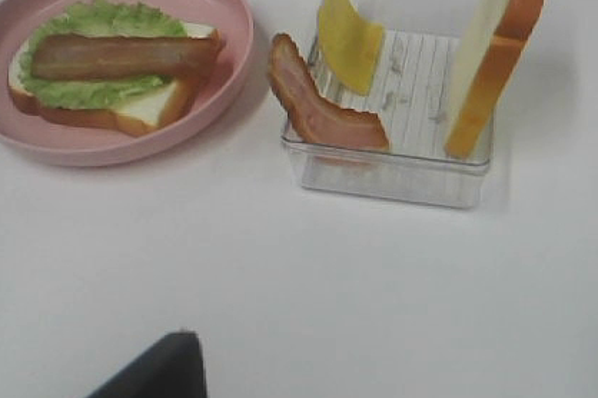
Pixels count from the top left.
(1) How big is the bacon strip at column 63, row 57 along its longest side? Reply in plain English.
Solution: The longest measurement of the bacon strip at column 63, row 57 is around 12.5 cm.
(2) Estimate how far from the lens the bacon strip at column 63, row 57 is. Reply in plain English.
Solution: From where the picture was taken, the bacon strip at column 63, row 57 is about 50.6 cm away.
